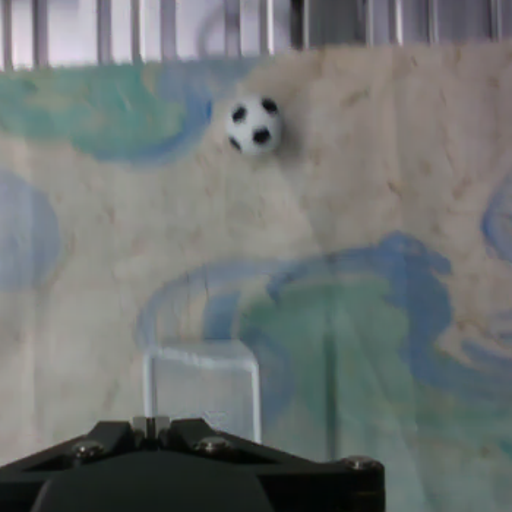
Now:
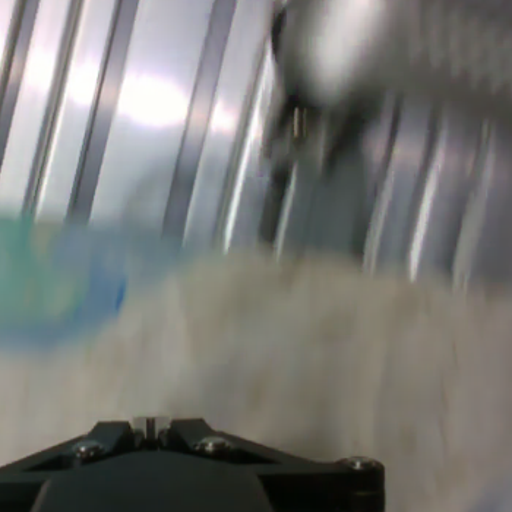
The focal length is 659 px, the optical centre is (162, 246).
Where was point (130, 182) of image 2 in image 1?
[199, 24]
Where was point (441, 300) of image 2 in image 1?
[423, 59]
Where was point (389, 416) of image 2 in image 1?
[404, 142]
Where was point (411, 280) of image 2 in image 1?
[401, 46]
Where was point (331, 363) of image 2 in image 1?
[357, 115]
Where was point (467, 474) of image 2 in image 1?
[465, 170]
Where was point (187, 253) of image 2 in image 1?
[247, 63]
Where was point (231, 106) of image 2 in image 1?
out of view
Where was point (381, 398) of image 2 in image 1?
[396, 131]
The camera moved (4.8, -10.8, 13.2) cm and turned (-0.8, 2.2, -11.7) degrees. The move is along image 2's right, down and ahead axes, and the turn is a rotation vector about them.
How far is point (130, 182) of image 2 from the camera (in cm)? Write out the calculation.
In image 1: (199, 24)
Lens distortion: small
With the camera's turn undone = (199, 24) rotated by (0.8, -2.2, 11.7) degrees = (219, 24)
Parallax in y = 24 - 182 = -158 px
Pixels from centre = 24 - 246 = -222 px
Depth = (focal length · move down - pixels from centre · move ahead) / parallax = (659 · (-10.8) - (-222) · 13.2) / (-158) = (-7117.2 - (-2930.4)) / (-158) = -4186.8 / (-158) = 26.5 cm
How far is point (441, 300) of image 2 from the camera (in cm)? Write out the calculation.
In image 1: (423, 59)
Lens distortion: small
With the camera's turn undone = (423, 59) rotated by (0.8, -2.2, 11.7) degrees = (428, 106)
Parallax in y = 106 - 300 = -194 px
Pixels from centre = 106 - 246 = -140 px
Depth = (focal length · move down - pixels from centre · move ahead) / parallax = (659 · (-10.8) - (-140) · 13.2) / (-194) = (-7117.2 - (-1848)) / (-194) = -5269.2 / (-194) = 27.2 cm
